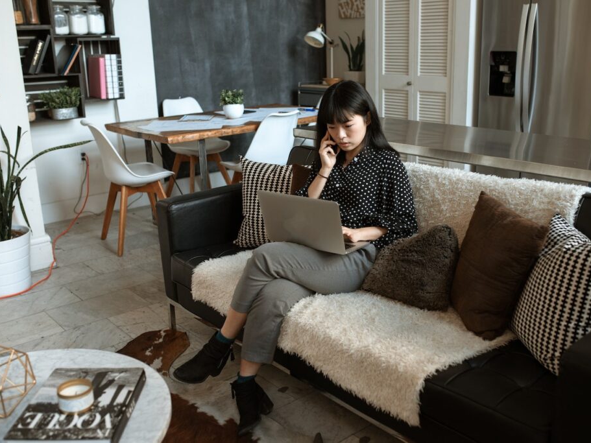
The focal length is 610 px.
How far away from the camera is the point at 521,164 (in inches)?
81.0

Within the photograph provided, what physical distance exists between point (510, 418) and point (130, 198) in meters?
4.04

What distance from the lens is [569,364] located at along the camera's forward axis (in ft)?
4.07

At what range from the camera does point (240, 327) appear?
209 centimetres

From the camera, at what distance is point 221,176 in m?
5.30

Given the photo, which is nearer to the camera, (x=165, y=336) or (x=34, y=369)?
(x=34, y=369)

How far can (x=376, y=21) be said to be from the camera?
4.69 m

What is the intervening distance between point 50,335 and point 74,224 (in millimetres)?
1837

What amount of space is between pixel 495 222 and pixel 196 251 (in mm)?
1268

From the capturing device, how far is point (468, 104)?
4.23 meters

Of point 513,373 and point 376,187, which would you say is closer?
point 513,373

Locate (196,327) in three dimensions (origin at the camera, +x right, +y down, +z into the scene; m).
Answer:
(-0.45, 0.48, 2.78)

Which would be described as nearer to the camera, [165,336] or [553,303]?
[553,303]

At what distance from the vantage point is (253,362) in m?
1.99

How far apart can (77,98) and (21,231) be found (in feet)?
4.20

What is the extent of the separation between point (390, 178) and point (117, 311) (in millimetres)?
1588

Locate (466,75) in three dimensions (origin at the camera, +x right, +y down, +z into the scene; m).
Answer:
(1.17, -1.00, 4.16)

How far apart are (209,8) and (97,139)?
1.90m

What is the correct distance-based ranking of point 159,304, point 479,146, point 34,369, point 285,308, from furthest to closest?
point 159,304, point 479,146, point 285,308, point 34,369

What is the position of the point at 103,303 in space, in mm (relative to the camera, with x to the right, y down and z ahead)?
(-969, 413, 3109)

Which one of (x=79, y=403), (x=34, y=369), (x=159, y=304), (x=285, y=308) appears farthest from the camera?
(x=159, y=304)

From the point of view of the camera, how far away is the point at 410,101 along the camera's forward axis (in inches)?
182

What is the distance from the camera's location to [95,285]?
3.35 metres
